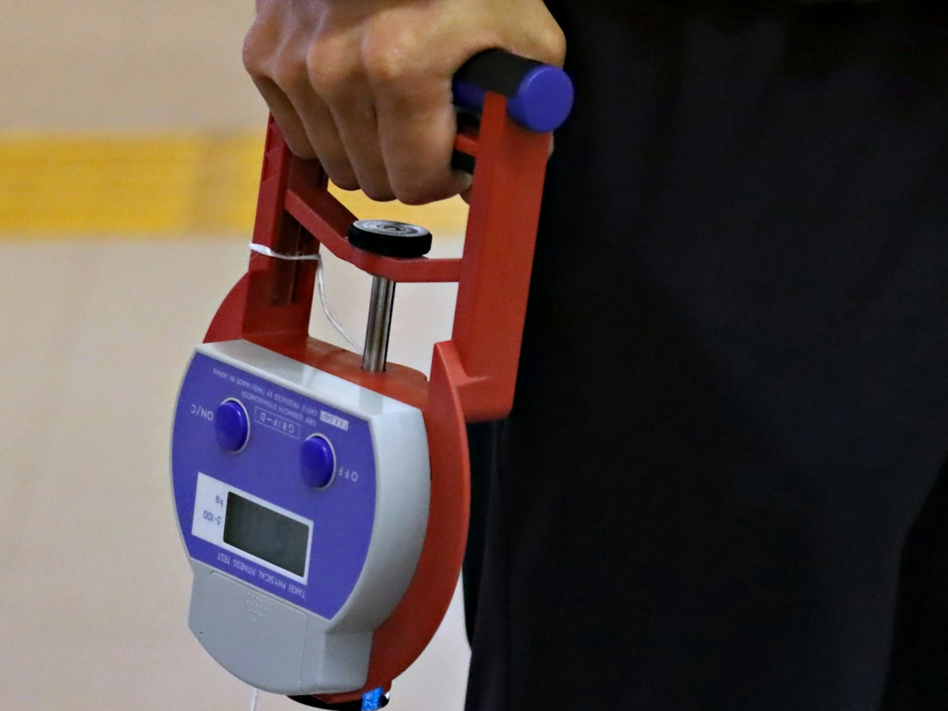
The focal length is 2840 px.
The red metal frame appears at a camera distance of 0.915 m.
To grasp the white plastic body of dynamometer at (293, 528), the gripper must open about 0.115 m.
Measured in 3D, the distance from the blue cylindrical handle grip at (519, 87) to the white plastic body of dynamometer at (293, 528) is 0.183 m.
